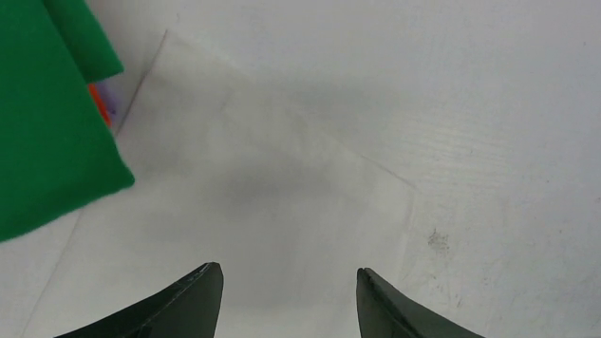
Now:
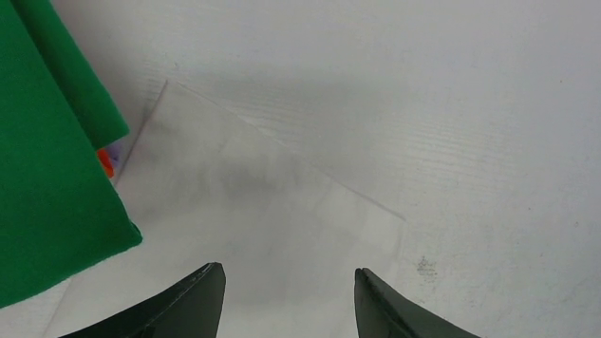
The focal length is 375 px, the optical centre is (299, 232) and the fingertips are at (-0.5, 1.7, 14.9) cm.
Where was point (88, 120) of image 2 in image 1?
[80, 50]
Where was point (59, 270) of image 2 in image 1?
[47, 207]
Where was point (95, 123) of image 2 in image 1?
[85, 54]
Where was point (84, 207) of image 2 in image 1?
[72, 138]
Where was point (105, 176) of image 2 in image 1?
[97, 111]
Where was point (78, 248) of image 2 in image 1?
[66, 184]
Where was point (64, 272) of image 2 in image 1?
[52, 211]
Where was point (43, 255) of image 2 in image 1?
[29, 189]
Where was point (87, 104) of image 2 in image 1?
[79, 33]
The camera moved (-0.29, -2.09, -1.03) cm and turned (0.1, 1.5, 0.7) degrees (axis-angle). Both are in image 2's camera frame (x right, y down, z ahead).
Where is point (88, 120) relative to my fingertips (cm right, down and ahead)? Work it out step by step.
Same point in image 1: (80, 50)
Lens distortion: small
Without the rotation = (80, 50) rotated by (-0.1, -1.5, -0.7) degrees = (65, 51)
Shift in y = 51 − 120 = -69 px
Pixels from centre = 51 − 232 = -181 px
Depth = (focal length × move down − pixels from centre × move ahead) / shift = (375 × (-2.09) − (-181) × (-1.03)) / (-69) = (-783.75 − 186.43) / (-69) = -970.18 / (-69) = 14.1 cm
Right of the camera ≈ -8.1 cm
Down from the camera ≈ -4.3 cm
Offset = (right, down, depth) − fingertips = (-8.1, -4.3, 14.1) − (-0.5, 1.7, 14.9) = (-7.6, -6.0, -0.8) cm
Between the fingers? no
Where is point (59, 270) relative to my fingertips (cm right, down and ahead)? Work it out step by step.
Same point in image 1: (47, 207)
Lens distortion: small
Without the rotation = (47, 207) rotated by (-0.1, -1.5, -0.7) degrees = (32, 210)
Shift in y = 210 − 270 = -60 px
Pixels from centre = 210 − 232 = -22 px
Depth = (focal length × move down − pixels from centre × move ahead) / shift = (375 × (-2.09) − (-22) × (-1.03)) / (-60) = (-783.75 − 22.66) / (-60) = -806.41 / (-60) = 13.4 cm
Right of the camera = (x − centre x) × depth / focal length = (59 − 299) × 13.4 / 375 = -8.6 cm
Down from the camera = (y − centre y) × depth / focal length = (270 − 232) × 13.4 / 375 = 1.4 cm
Offset = (right, down, depth) − fingertips = (-8.6, 1.4, 13.4) − (-0.5, 1.7, 14.9) = (-8.1, -0.3, -1.5) cm
Between the fingers? no
